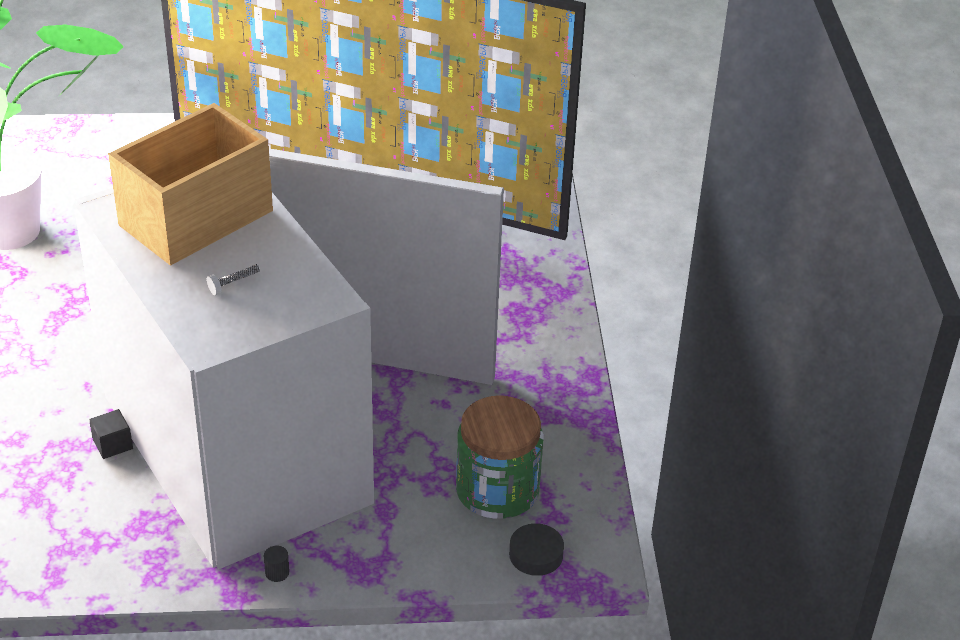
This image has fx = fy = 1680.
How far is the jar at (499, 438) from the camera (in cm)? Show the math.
Physical span ≈ 12.5 cm
Opposite edges: (497, 518), (501, 396)
Apparent span = √((501 - 497)² + (518 - 396)²) = 122 px
Distance = focal length × physical span / apparent span = 1680 × 12.5 / 122 = 172.1 cm
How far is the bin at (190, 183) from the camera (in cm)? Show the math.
Physical span ≈ 16.5 cm
Opposite edges: (118, 220), (268, 144)
Apparent span = √((268 - 118)² + (220 - 144)²) = 168 px
Distance = focal length × physical span / apparent span = 1680 × 16.5 / 168 = 165.0 cm
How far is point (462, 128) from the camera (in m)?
1.90
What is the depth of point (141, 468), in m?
1.77
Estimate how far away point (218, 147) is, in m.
1.68
